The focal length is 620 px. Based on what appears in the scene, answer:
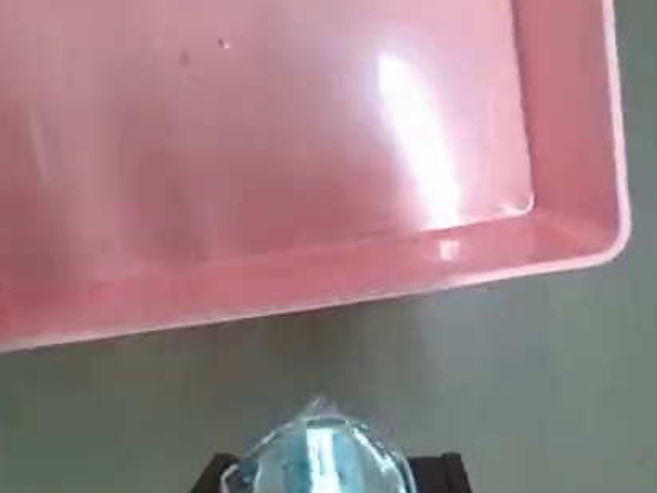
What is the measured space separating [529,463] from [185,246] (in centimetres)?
23.2

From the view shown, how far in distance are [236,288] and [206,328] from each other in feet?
0.276

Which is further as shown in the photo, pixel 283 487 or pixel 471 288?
pixel 471 288

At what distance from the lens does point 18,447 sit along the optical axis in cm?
36.9

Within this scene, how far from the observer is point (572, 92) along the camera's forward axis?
25.6cm

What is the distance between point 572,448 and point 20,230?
33.3cm

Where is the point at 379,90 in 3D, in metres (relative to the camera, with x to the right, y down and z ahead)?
(0.027, -0.080, 0.325)

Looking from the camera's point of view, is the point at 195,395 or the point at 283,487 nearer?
the point at 283,487

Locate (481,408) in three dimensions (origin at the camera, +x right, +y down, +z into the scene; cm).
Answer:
(8.8, 9.3, 34.6)

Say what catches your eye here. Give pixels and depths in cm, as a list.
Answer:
- waste liquid container (564, 241): 25.4 cm

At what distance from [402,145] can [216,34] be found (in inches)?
4.33

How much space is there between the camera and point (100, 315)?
0.271m

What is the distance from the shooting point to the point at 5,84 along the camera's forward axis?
1.110 ft

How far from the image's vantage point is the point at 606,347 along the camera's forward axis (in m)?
0.337

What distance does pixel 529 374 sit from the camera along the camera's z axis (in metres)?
0.342

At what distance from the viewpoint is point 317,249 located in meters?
0.335

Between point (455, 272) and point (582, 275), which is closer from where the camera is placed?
point (455, 272)

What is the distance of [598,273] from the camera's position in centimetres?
33.2
